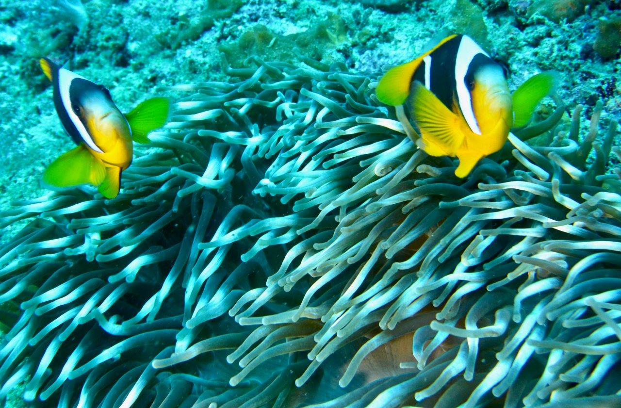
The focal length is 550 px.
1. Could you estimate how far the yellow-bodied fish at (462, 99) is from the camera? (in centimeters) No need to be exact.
32 cm
